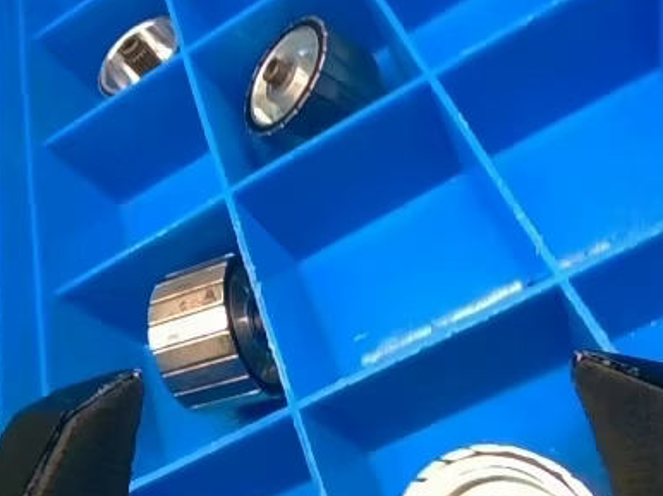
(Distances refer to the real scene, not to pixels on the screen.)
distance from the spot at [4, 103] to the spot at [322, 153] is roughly 92 millimetres
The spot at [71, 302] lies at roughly 161 millimetres from the camera.
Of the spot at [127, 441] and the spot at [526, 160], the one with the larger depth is the spot at [526, 160].
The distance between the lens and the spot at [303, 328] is 152 millimetres.
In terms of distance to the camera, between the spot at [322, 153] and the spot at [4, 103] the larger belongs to the spot at [4, 103].
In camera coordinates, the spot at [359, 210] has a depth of 173 millimetres.
